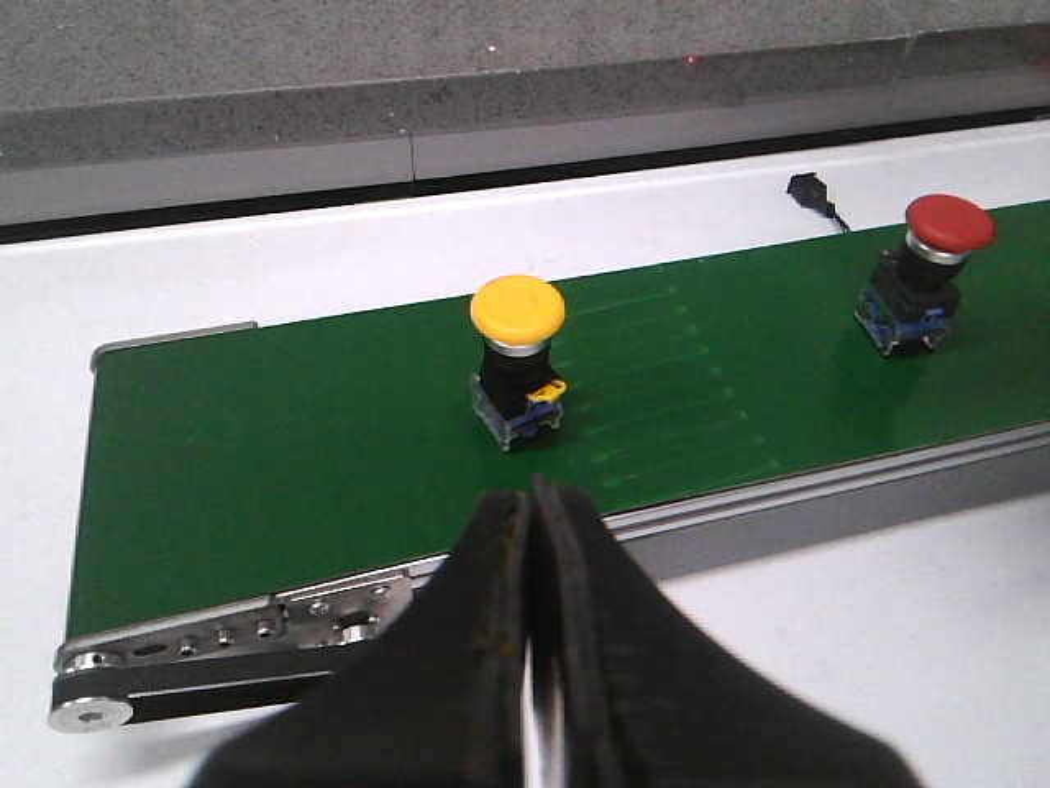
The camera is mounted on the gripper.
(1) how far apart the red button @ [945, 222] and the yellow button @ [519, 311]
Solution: ~19.7 centimetres
